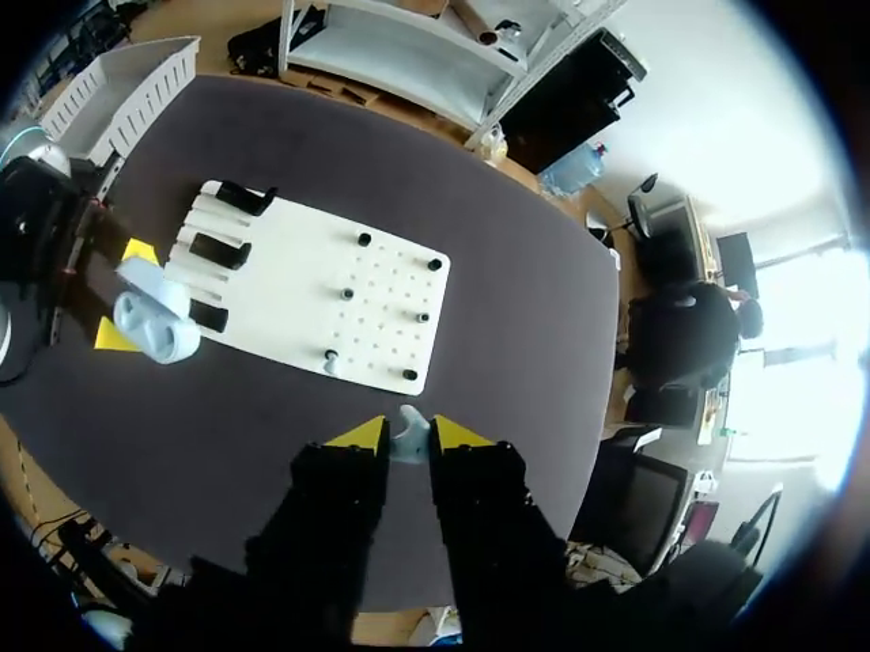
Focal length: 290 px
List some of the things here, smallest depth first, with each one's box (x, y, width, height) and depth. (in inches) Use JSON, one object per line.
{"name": "white pegboard", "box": [166, 181, 284, 214], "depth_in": 10.4}
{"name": "blue water bottle", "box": [538, 143, 70, 55], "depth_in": 49.5}

